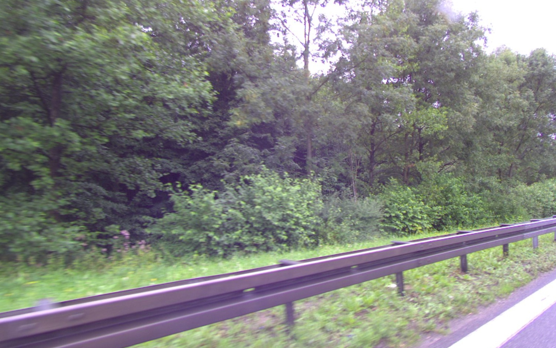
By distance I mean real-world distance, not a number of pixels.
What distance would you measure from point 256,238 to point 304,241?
1.54 m

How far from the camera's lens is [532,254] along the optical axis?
304 inches

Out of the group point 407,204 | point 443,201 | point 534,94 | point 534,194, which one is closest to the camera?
point 407,204

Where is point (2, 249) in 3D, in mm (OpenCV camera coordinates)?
(-5262, 1381, 6776)

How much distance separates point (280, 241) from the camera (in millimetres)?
10559

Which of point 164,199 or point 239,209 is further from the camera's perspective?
point 164,199

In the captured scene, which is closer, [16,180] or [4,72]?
[4,72]

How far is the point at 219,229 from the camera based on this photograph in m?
9.50

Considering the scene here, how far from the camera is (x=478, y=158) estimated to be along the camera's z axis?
20.0 m

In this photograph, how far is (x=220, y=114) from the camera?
25.0 meters

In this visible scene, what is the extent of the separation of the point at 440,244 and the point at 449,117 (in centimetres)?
861

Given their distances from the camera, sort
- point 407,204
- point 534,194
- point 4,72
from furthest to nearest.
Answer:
point 534,194, point 407,204, point 4,72

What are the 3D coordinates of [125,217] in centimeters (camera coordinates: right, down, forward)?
(-922, 254, 2172)

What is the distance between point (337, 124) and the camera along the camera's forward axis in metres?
12.1

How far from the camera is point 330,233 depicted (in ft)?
37.6

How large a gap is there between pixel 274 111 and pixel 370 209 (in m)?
4.56

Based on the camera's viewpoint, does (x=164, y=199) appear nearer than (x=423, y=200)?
No

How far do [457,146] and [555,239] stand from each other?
7656 mm

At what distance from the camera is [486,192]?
18.1 metres

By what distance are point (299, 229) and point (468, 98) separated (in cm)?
1062

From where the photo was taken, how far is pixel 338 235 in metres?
10.8

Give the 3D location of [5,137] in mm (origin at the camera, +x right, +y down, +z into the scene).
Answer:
(-5538, -699, 7294)

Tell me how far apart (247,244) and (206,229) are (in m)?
1.16
